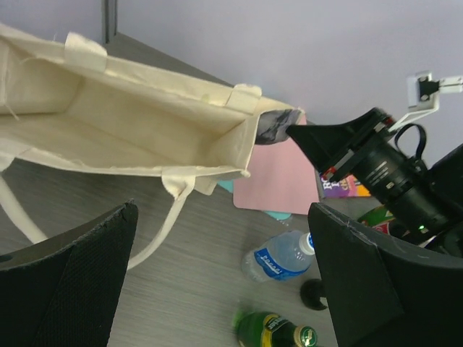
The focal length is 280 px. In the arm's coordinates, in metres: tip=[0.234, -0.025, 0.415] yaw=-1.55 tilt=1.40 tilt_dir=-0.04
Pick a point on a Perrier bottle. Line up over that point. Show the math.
Perrier bottle: at (259, 329)
Going straight down, the gripper lands at: (149, 295)
Error right in the picture ≈ 0.161 m
Error up in the picture ≈ -0.051 m
Picture right, in the arm's axes = (cos(yaw), sin(yaw)) = (cos(-1.55), sin(-1.55)) = (0.021, -1.000)
Picture up, in the arm's axes = (-sin(yaw), cos(yaw)) = (1.000, 0.021)
Move = error right * picture right + error up * picture up = 0.161 * (0.021, -1.000) + (-0.051) * (1.000, 0.021) = (-0.048, -0.162) m
Target = tip + move = (0.234, -0.025) + (-0.048, -0.162) = (0.186, -0.187) m
Distance to move = sqrt((-0.048)^2 + (-0.162)^2) = 0.169 m
Already lined up (within 0.02 m)? 0.169 >= 0.02, so no
